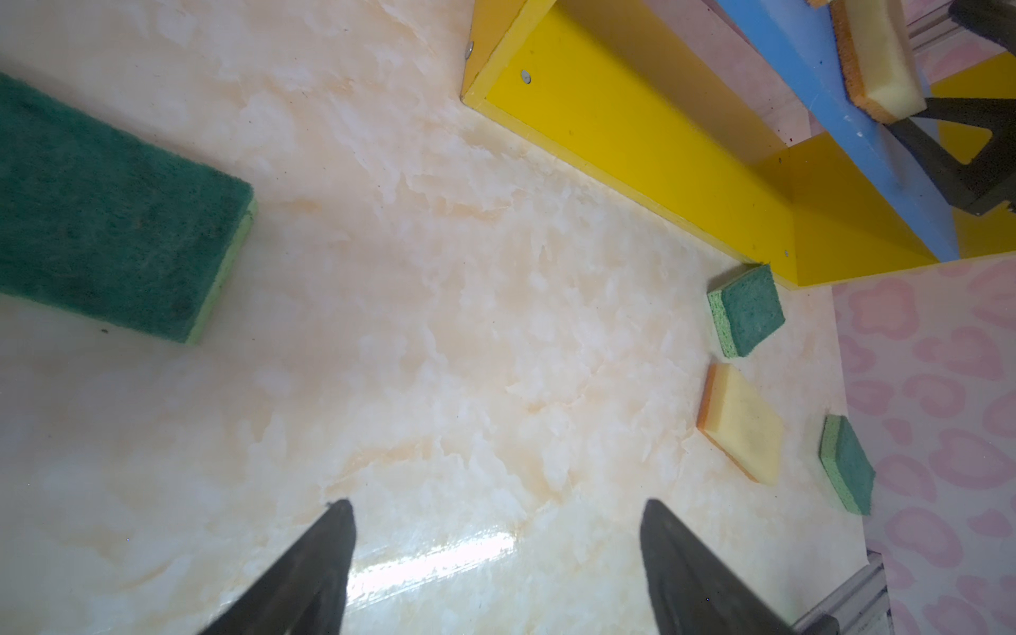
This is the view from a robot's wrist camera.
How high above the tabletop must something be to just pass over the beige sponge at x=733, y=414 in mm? 22 millimeters.
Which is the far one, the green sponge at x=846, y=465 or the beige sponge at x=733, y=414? The green sponge.
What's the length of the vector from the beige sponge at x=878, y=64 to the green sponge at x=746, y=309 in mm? 215 millimeters.
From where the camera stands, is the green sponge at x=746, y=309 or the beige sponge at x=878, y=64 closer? The beige sponge.
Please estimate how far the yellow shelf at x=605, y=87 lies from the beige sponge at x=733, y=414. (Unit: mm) 306 millimeters.
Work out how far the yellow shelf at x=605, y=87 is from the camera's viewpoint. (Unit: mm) 312 millimeters.
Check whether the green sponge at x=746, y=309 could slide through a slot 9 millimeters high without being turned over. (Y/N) N.
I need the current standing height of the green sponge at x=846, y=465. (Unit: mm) 22 millimeters.
